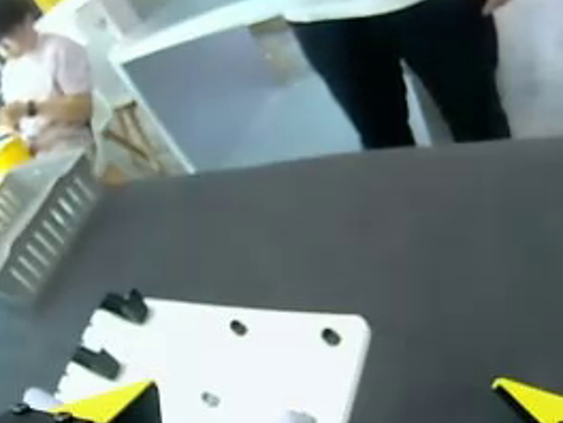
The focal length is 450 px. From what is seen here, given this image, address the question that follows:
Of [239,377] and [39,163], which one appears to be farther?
[39,163]

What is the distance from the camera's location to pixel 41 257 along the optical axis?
1.822ft

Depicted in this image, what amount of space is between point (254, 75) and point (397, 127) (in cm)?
134.3

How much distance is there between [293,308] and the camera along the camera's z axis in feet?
1.11

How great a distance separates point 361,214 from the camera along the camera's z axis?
37.4 cm

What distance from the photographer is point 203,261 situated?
428mm

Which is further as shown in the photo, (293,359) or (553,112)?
(553,112)

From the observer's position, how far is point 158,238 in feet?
1.62

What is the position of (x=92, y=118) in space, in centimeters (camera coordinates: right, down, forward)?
(-75.0, -36.6, 165.1)

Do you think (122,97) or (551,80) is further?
(122,97)

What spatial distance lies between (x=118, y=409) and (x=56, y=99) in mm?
1695

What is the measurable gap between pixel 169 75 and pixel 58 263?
1.33m

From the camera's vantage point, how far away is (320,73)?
86.0 cm

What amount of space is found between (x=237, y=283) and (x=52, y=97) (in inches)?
58.20

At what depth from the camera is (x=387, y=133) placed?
938 millimetres

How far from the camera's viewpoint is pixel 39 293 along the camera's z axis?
1.805ft

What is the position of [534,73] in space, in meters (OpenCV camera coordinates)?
(0.972, -0.559, 1.519)

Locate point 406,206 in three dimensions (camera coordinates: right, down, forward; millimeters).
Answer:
(100, -5, 356)

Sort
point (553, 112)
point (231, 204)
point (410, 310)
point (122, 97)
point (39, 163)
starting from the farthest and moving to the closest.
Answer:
1. point (122, 97)
2. point (553, 112)
3. point (39, 163)
4. point (231, 204)
5. point (410, 310)

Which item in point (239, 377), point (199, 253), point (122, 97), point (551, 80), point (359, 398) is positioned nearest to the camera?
point (359, 398)

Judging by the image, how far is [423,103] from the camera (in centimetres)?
102.2

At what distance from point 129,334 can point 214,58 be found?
171.9cm

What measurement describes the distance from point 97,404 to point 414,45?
2.534ft
